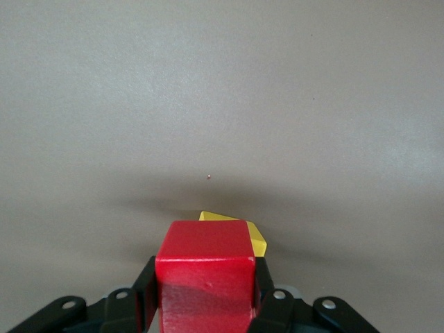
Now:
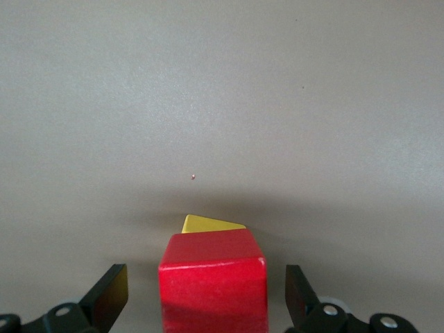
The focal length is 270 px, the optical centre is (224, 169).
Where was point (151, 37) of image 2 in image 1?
[176, 44]
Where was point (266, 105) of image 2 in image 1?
[279, 113]
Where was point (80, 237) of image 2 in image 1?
[101, 228]
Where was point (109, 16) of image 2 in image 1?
[136, 21]
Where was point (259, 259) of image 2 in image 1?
moved
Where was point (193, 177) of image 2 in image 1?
[208, 177]
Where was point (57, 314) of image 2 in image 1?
on the gripper
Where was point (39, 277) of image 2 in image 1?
[61, 263]
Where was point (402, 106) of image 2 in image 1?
[401, 120]
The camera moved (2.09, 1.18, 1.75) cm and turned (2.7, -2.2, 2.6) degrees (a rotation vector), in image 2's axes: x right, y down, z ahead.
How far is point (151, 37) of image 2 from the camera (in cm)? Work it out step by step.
Match in image 1: (176, 44)
Lens distortion: small
Without the rotation = (176, 44) rotated by (-2.7, 2.2, -2.6) degrees = (182, 62)
Parallax in x = 182 - 151 = 31 px
Pixels from centre = 182 - 224 = -42 px
Depth = (focal length * move right - pixels from centre * move ahead) / parallax = (270 * 2.09 - (-42) * 1.75) / 31 = (564.3 - (-73.5)) / 31 = 637.8 / 31 = 20.6 cm
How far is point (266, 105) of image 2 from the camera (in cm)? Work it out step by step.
Match in image 1: (279, 113)
Lens distortion: small
Without the rotation = (279, 113) rotated by (-2.7, 2.2, -2.6) degrees = (287, 123)
Parallax in x = 287 - 266 = 21 px
Pixels from centre = 287 - 224 = 63 px
Depth = (focal length * move right - pixels from centre * move ahead) / parallax = (270 * 2.09 - 63 * 1.75) / 21 = (564.3 - 110.25) / 21 = 454.05 / 21 = 21.6 cm
